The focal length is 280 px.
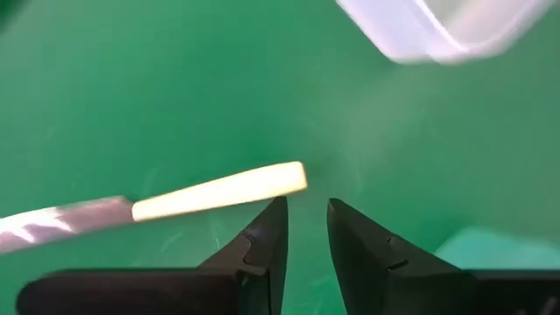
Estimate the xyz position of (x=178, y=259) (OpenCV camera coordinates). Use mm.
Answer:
(-72, 68, 195)

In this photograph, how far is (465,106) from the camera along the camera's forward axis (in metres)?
0.20

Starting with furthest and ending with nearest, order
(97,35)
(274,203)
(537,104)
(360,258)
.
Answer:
(537,104)
(97,35)
(274,203)
(360,258)

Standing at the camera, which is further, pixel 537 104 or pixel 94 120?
pixel 537 104

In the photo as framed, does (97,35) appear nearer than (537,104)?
Yes

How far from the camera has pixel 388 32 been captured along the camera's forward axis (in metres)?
0.18

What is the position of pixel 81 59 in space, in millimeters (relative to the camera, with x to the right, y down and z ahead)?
(-124, -63, 173)

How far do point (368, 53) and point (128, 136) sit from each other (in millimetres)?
166

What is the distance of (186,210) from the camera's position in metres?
0.18

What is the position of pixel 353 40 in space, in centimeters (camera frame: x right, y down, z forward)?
(4.7, -7.9, 18.5)

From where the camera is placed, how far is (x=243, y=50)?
0.591 ft

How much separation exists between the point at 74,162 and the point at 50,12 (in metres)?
0.09

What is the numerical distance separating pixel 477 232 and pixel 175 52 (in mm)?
247

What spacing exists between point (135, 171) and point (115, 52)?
75 millimetres

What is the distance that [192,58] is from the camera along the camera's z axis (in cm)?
17.8

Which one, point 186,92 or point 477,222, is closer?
point 186,92

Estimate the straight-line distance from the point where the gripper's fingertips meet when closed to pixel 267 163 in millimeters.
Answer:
85

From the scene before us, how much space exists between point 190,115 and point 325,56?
9.6 cm

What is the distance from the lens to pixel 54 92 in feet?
0.57

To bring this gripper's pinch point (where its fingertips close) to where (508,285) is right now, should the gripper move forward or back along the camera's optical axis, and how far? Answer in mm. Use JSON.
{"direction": "back", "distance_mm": 74}

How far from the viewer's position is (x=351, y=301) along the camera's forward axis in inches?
3.14

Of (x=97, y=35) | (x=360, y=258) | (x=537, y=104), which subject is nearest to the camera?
(x=360, y=258)

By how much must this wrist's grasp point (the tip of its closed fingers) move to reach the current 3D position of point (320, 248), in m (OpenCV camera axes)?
(0.017, 0.043, 0.092)

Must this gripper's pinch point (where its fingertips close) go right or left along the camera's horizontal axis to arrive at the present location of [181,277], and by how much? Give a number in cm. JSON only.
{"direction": "left", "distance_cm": 2.3}

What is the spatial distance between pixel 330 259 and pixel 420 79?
140 millimetres

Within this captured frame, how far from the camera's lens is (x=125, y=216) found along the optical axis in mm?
185

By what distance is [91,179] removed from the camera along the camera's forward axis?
184mm
